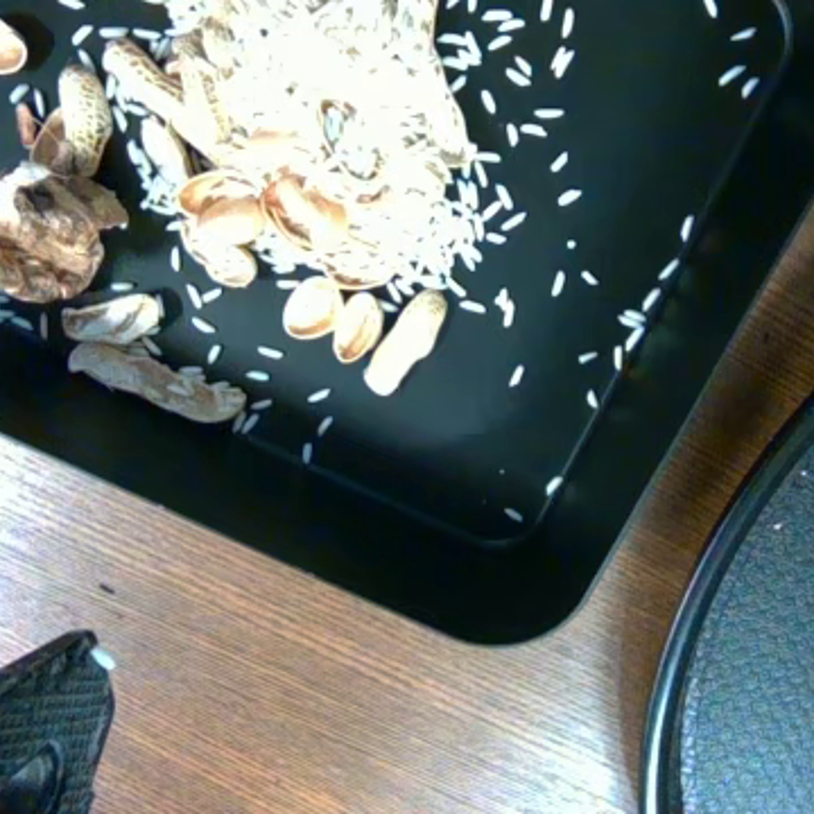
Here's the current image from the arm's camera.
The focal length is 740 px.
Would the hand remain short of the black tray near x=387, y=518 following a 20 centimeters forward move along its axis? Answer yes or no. No
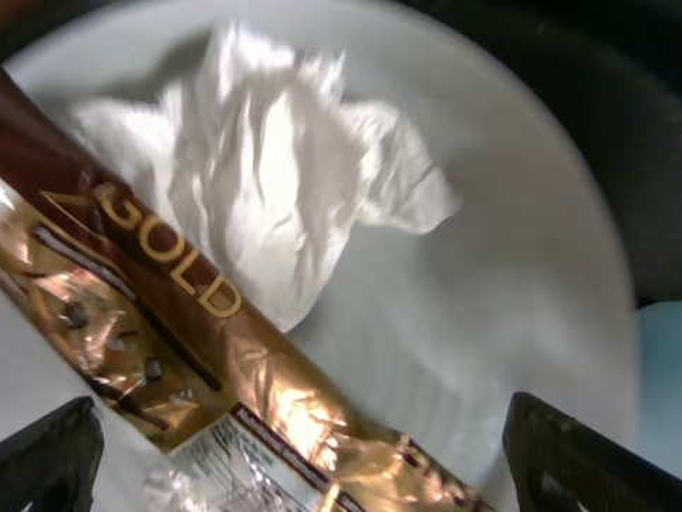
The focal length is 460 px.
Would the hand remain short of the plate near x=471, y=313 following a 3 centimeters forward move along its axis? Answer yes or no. Yes
